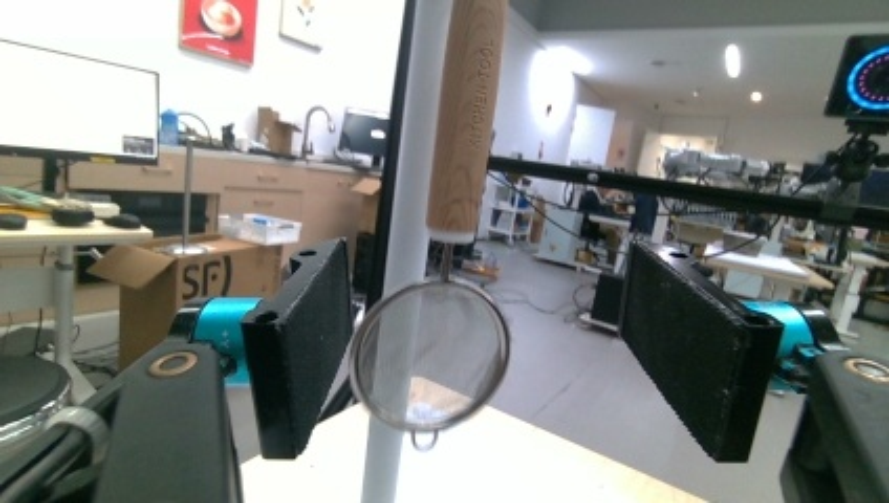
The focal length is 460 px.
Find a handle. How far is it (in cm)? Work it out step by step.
Position in the image: (472, 51)
Edges: (439, 117), (491, 123)
Span in the image = √((491 - 439)² + (123 - 117)²) = 52 px
Actual span ≈ 1.9 cm
Depth = focal length × actual span / span in the image = 460 × 1.9 / 52 = 16.8 cm
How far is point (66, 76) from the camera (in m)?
1.38
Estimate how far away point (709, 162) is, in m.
2.58
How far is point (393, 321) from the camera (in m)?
0.18
